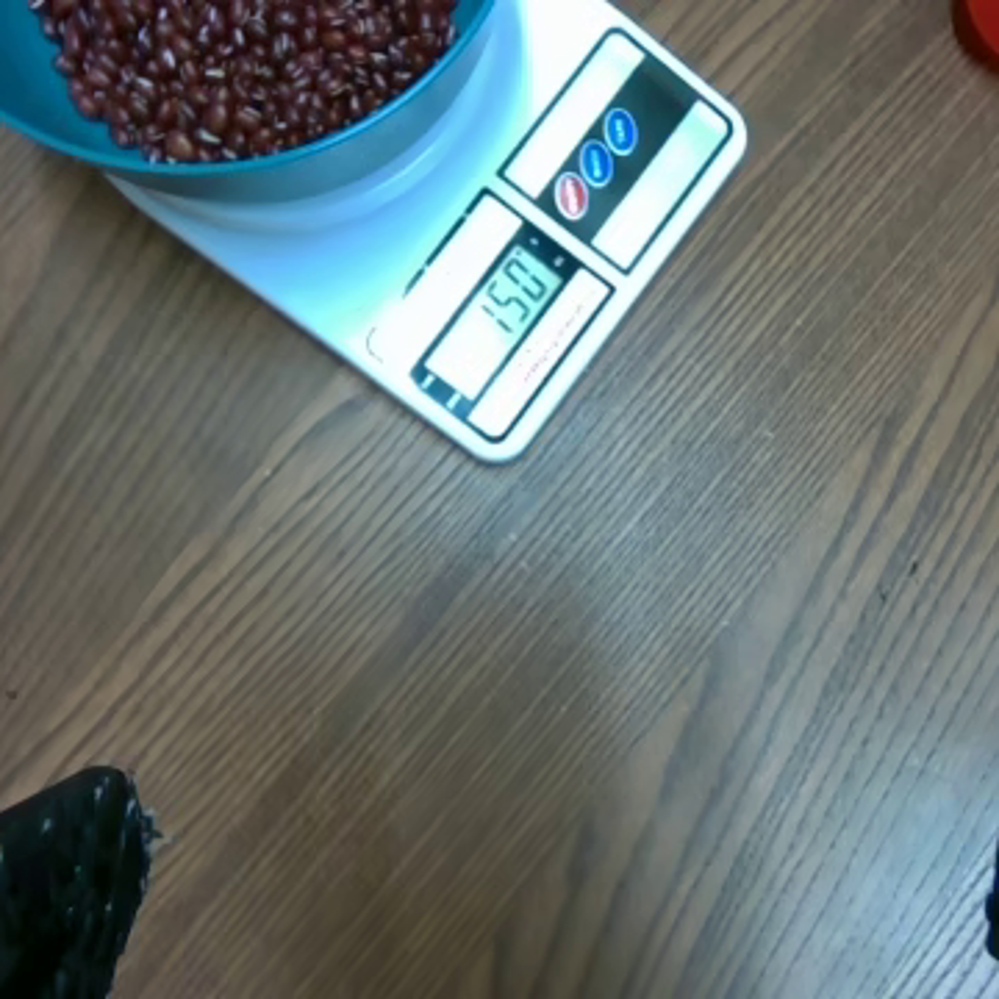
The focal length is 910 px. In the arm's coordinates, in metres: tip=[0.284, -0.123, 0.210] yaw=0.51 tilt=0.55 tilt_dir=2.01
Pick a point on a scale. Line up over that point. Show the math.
Scale: at (525, 276)
Going straight down, the gripper lands at: (553, 656)
Offset right in the image ≈ -0.012 m
Offset up in the image ≈ 0.127 m
Image right, in the arm's axes = (cos(yaw), sin(yaw)) = (cos(0.51), sin(0.51)) = (0.873, 0.488)
Image up, in the arm's axes = (-sin(yaw), cos(yaw)) = (-0.488, 0.873)
Move = offset right * image right + offset up * image up = -0.012 * (0.873, 0.488) + 0.127 * (-0.488, 0.873) = (-0.072, 0.105) m
New position = tip + move = (0.284, -0.123) + (-0.072, 0.105) = (0.212, -0.018) m
Distance to move = sqrt((-0.072)^2 + 0.105^2) = 0.127 m
Lined up already (within 0.02 m)? 0.127 >= 0.02, so no
